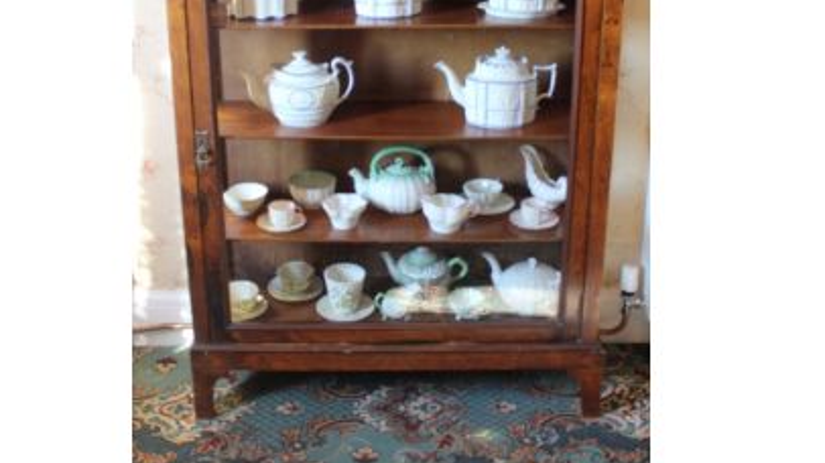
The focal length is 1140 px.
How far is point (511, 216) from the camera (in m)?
2.582
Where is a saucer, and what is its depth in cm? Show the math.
Position in the image: (517, 13)
Edge pixels: (478, 7), (559, 11)
Apparent span = √((559 - 478)² + (11 - 7)²) = 81 px
Real span ≈ 17.4 cm
Distance = focal length · real span / apparent span = 1140 · 17.4 / 81 = 244.9 cm
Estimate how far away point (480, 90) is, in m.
2.489
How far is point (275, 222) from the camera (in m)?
2.572
